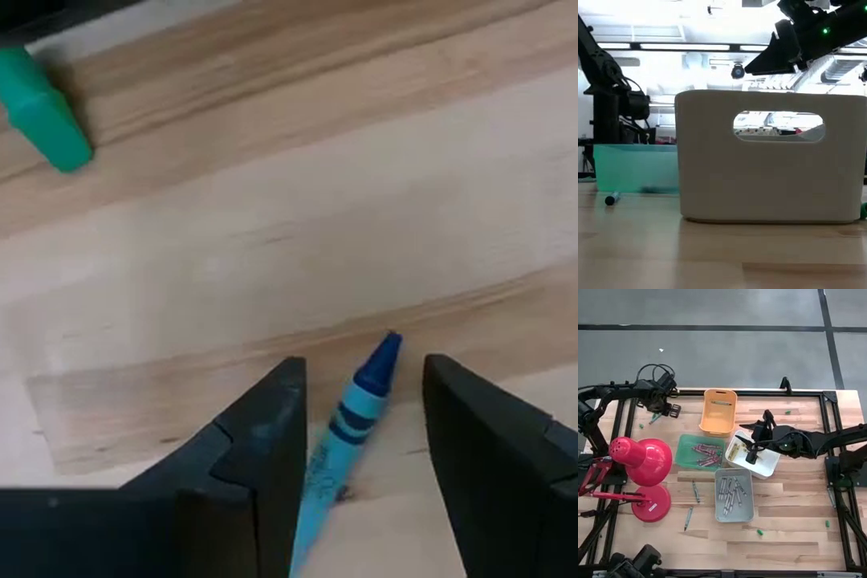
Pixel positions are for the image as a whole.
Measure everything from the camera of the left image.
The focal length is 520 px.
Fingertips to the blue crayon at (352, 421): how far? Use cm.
Approx. 1.0 centimetres.
